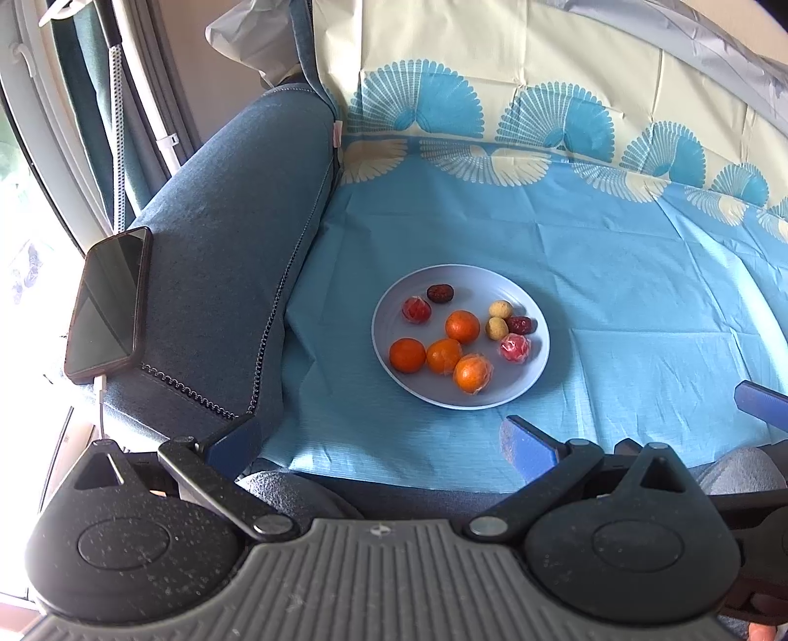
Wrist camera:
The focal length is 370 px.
Q: After setting the jaws for the small orange near column 444, row 352 and then reaching for the pale blue plate near column 477, row 286, is the jaw gap too wide or too narrow?
A: too narrow
Q: If each were laid down on its own shelf, which would need the longer shelf, the pale blue plate near column 477, row 286 or the small orange near column 444, row 352?
A: the pale blue plate
